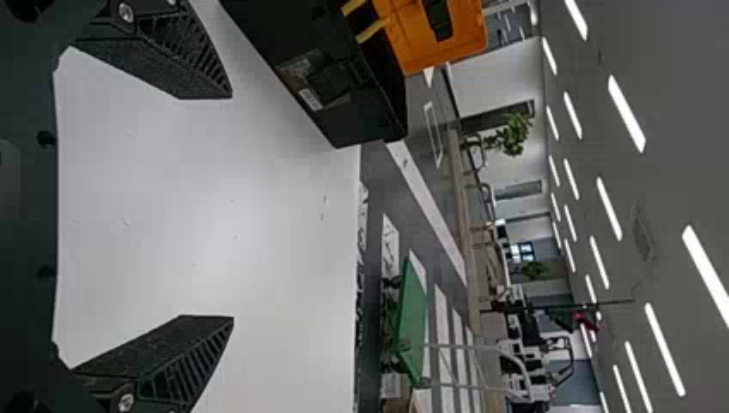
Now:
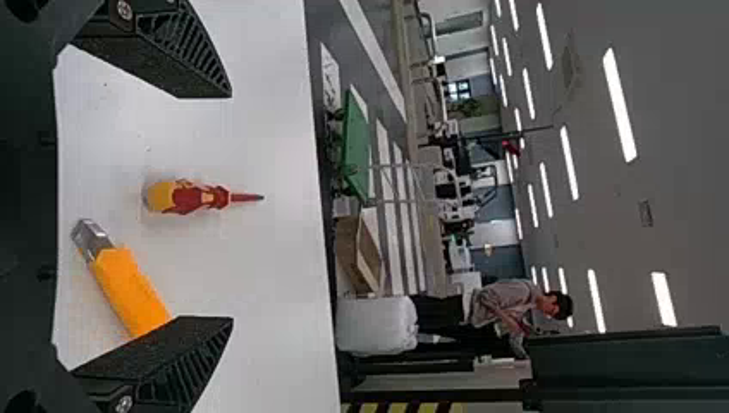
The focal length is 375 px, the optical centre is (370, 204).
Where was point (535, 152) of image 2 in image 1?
[617, 329]
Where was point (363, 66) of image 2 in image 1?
[423, 232]
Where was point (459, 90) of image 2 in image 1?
[522, 252]
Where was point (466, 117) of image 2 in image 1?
[531, 281]
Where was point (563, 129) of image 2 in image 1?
[647, 307]
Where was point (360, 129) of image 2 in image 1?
[417, 298]
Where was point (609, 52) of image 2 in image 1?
[688, 229]
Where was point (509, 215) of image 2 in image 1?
[593, 400]
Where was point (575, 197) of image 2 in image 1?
[680, 391]
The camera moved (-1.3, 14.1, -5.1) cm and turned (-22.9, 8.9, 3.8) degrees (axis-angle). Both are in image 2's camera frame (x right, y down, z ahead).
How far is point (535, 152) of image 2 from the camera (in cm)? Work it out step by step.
Match in image 1: (617, 329)
Lens distortion: small
With the camera's turn undone = (617, 329) rotated by (22.9, -8.9, -3.8) degrees = (535, 158)
Parallax in y = 158 − 152 = 6 px, too small to triangulate
Depth ≈ 823.1 cm
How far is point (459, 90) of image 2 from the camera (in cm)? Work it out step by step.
Match in image 1: (522, 252)
Lens distortion: small
With the camera's turn undone = (522, 252) rotated by (22.9, -8.9, -3.8) degrees = (459, 92)
Parallax in y = 92 − 90 = 2 px, too small to triangulate
Depth ≈ 984.5 cm
